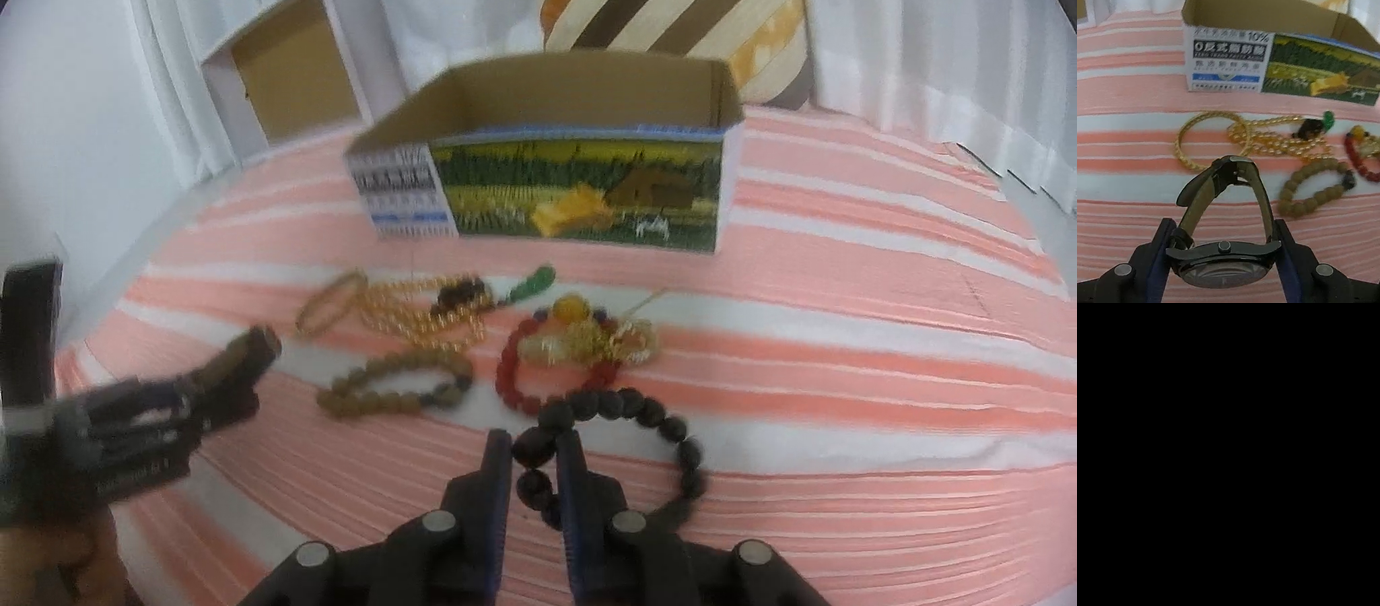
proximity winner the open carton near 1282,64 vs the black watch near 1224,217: black watch
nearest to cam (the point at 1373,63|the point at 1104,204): point at 1104,204
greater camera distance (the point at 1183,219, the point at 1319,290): point at 1183,219
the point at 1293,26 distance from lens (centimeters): 38.8
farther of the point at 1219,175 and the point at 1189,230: point at 1219,175
